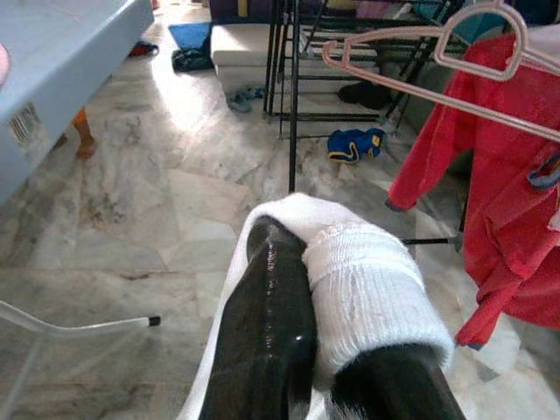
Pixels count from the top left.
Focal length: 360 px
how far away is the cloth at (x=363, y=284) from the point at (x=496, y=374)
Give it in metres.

0.975 m

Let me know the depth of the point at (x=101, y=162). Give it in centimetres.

125.7 cm

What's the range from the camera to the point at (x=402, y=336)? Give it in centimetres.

5.5 cm

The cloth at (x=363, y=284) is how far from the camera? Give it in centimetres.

5.9 cm

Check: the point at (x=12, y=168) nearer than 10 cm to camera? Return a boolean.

false

